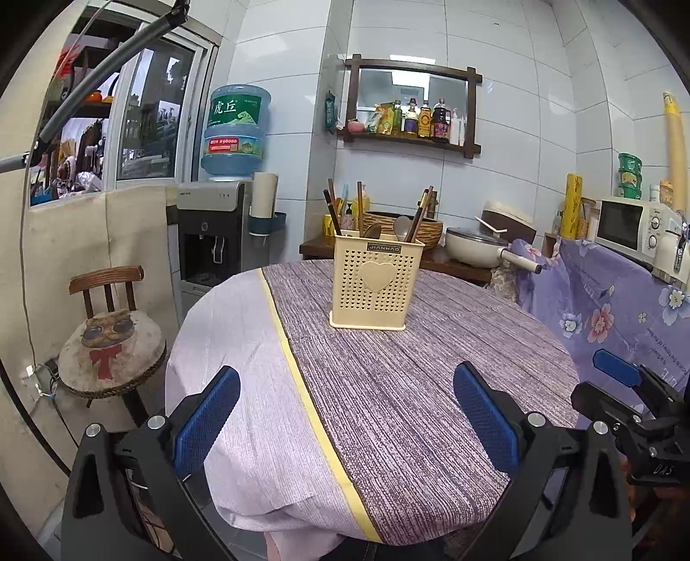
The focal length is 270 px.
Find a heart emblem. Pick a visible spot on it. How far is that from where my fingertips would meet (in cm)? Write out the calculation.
Where the fingertips would meet: at (345, 359), depth ≈ 13.1 cm
Heart emblem: at (374, 283), depth ≈ 41.6 cm
Forward = object depth - fingertip depth = 41.6 - 13.1 = 28.5 cm
Right of the fingertips ≈ 4.5 cm
Down from the fingertips ≈ -4.5 cm
Total distance = √(forward² + right² + down²) = √(28.5² + 4.5² + (-4.5)²) = 29.2 cm
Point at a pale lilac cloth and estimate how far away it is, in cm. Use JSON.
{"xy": [253, 352], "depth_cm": 34.6}
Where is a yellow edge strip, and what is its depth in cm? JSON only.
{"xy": [298, 380], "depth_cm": 30.7}
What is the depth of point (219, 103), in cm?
73.5
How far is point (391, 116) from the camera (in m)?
1.131
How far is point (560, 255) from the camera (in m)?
1.015
